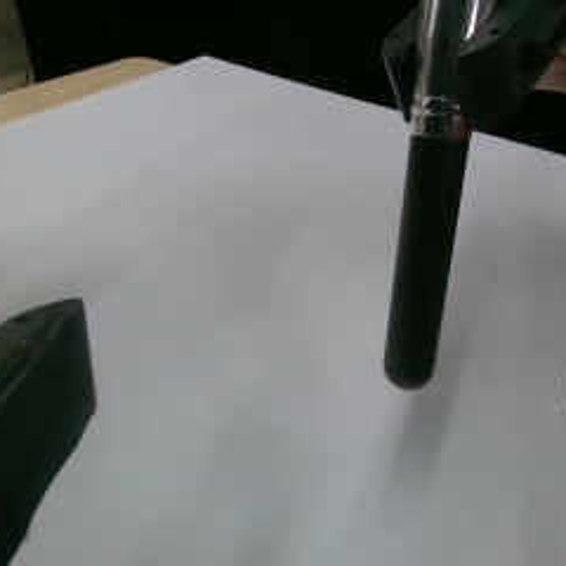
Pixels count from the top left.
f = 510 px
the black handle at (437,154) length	8 centimeters
